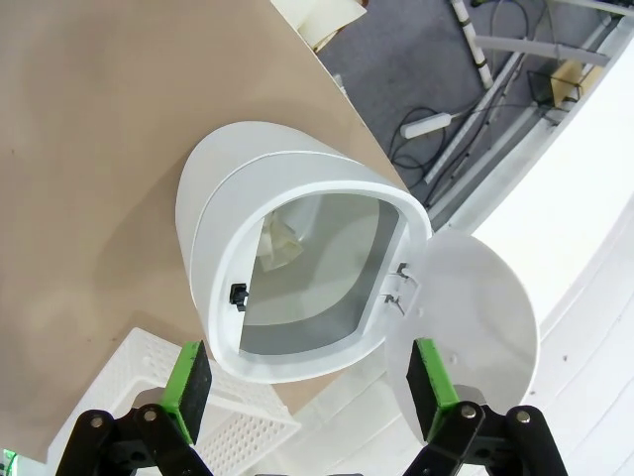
What's the depth to the lidded bin at pixel column 213, row 228? I need it in millimetres. Roughly is fine. Use a full sentence.
The lidded bin at pixel column 213, row 228 sits 163 millimeters from the camera.
What's the depth to pixel column 371, row 375? I need it in millimetres. Roughly is fine. Use a full sentence.
Pixel column 371, row 375 sits 1439 millimeters from the camera.
What's the depth to pixel column 452, row 40? I need it in millimetres. Roughly is fine. Use a full sentence.
Pixel column 452, row 40 sits 1301 millimeters from the camera.
What's the depth to pixel column 254, row 346? I need it in millimetres. Roughly is fine. Use a full sentence.
Pixel column 254, row 346 sits 219 millimeters from the camera.
What's the depth to pixel column 324, row 442? I need it in millimetres. Roughly is fine. Use a full sentence.
Pixel column 324, row 442 sits 1390 millimeters from the camera.
What's the depth to pixel column 377, row 39? I need it in millimetres. Roughly is fine. Use a full sentence.
Pixel column 377, row 39 sits 1168 millimeters from the camera.
Pixel column 506, row 310 is how far from the camera? I need it in millimetres. Roughly is fine. Use a full sentence.
Pixel column 506, row 310 lies at roughly 139 millimeters from the camera.
If I drew a straight line from pixel column 377, row 39 to the lidded bin at pixel column 213, row 228, how long would it be? I need it in millimetres. Roughly is fine. Use a full sentence.
A straight line from pixel column 377, row 39 to the lidded bin at pixel column 213, row 228 would be 1290 millimeters long.
